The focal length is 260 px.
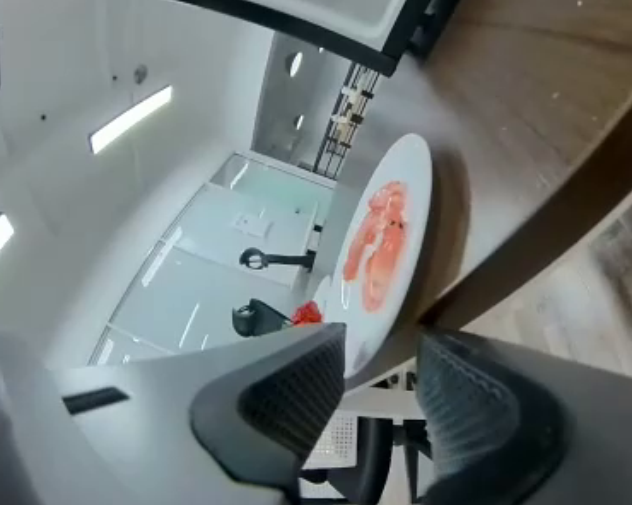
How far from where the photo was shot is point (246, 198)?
3.742m

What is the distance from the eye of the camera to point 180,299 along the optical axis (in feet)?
9.077

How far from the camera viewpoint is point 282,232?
3568 millimetres

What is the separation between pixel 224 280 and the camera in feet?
9.857

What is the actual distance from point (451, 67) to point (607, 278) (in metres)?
0.817

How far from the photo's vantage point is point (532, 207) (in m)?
0.052

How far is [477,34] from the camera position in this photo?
0.329 feet

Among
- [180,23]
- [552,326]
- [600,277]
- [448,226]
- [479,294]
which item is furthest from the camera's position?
[180,23]

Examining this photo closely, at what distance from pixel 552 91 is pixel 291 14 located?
268 millimetres

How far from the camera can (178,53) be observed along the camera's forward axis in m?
2.968

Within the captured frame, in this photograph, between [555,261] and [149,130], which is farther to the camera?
[149,130]

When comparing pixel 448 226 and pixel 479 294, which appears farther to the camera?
pixel 448 226

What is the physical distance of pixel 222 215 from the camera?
11.413ft

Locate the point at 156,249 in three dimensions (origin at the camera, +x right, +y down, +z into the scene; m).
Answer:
(-1.872, 0.025, 2.984)

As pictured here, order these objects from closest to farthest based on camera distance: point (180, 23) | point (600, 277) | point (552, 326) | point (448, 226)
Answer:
point (448, 226) → point (600, 277) → point (552, 326) → point (180, 23)

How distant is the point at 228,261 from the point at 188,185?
137.8 centimetres

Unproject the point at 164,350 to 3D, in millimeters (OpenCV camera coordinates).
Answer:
(-1473, 966, 2459)

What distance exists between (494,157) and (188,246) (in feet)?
11.266

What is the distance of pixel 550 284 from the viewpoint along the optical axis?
0.654 metres

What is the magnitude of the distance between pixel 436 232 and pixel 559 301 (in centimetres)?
87.9

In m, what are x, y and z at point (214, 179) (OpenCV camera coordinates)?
(-1.569, -1.039, 3.855)

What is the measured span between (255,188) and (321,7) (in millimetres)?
3990

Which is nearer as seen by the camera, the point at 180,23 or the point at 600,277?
the point at 600,277
